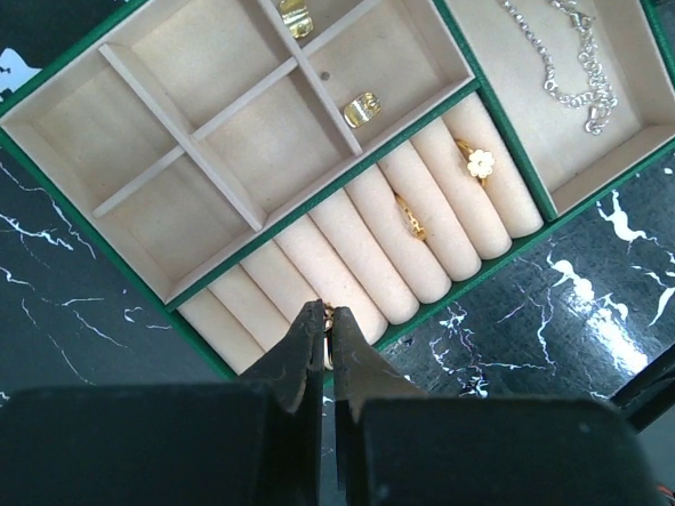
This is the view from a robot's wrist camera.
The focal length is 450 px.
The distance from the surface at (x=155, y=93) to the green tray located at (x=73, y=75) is 1 inch.
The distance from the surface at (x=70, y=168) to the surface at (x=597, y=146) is 9 inches.
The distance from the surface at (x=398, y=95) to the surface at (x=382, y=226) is 2 inches.
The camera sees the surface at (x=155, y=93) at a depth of 6 inches.
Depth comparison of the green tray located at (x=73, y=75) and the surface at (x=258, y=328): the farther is the surface at (x=258, y=328).
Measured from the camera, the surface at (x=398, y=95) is 7 inches away.
